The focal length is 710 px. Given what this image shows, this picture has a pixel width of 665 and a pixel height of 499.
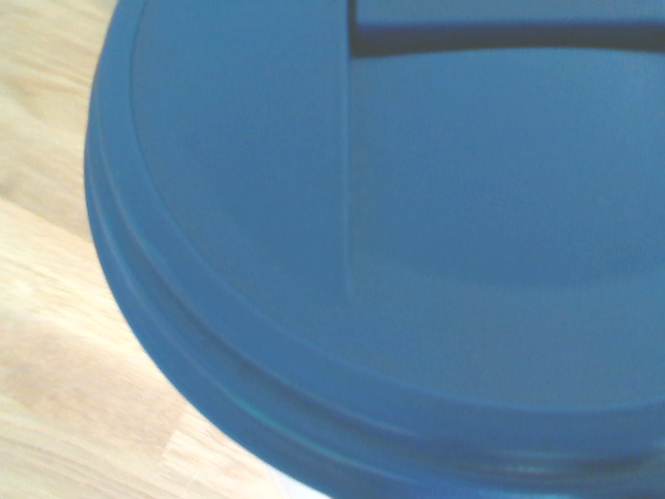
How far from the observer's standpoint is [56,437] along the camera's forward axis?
42.3 centimetres

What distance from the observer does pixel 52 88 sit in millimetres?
416

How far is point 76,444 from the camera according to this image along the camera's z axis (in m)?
0.425

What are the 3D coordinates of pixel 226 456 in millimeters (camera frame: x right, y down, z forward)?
(-65, 126, 435)

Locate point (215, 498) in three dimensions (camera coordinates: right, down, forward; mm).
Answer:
(-71, 151, 434)

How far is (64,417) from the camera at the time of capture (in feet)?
1.390

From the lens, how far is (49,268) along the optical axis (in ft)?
1.379

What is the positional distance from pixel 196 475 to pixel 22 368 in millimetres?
121

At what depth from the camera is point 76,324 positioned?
0.423 m

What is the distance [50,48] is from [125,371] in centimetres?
19.6

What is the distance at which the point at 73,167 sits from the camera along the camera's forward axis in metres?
0.419

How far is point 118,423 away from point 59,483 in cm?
4.8

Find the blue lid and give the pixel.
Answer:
(414, 235)

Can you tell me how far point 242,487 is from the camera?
436mm

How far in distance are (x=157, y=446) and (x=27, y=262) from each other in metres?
0.135
